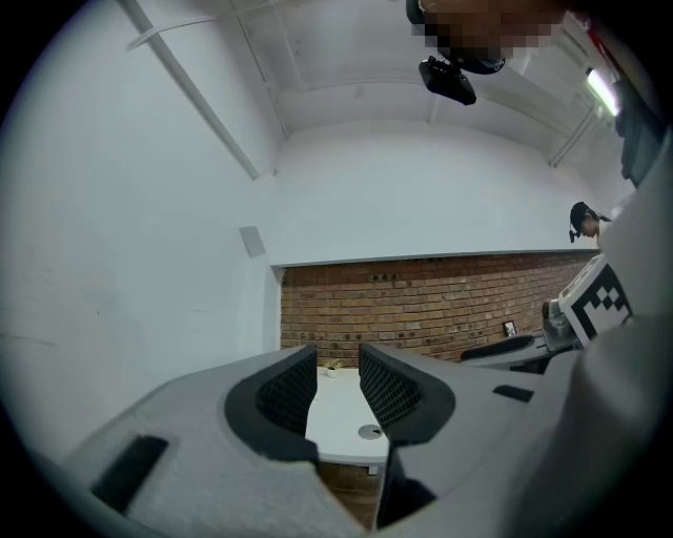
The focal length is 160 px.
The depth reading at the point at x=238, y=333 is 0.874 meters.
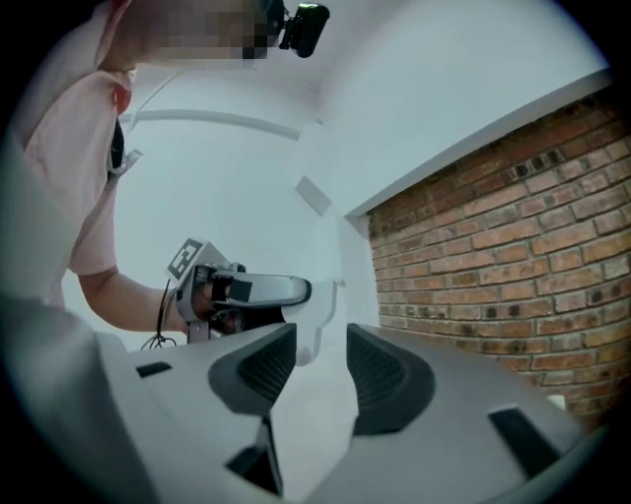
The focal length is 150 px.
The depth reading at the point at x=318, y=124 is 1.006 meters.
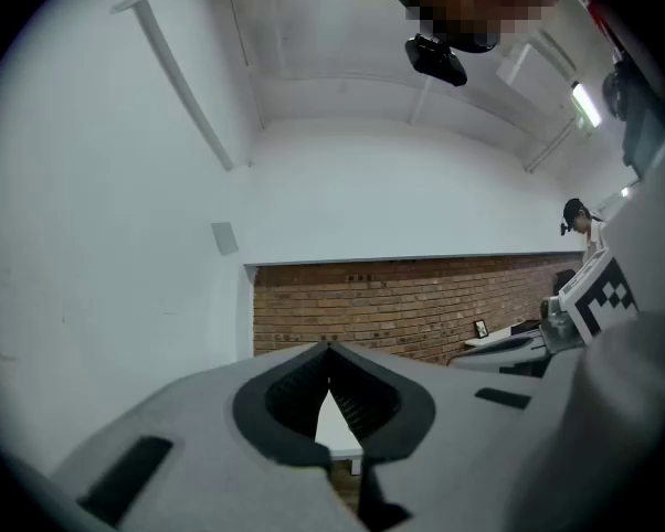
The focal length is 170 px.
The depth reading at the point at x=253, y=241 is 1.090 meters.
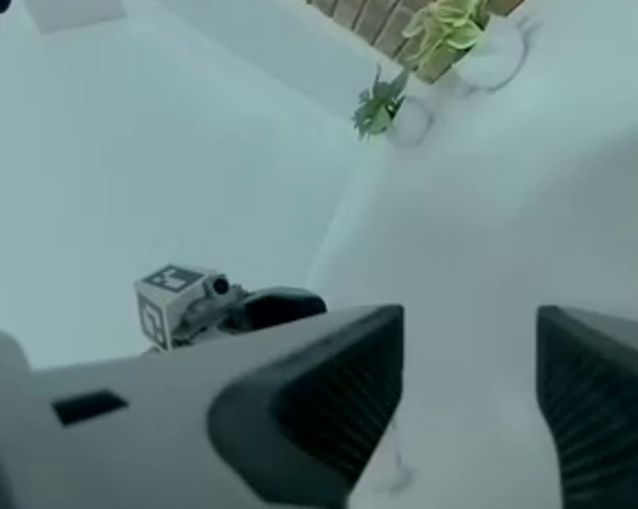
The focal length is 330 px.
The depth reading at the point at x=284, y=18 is 0.663 meters.
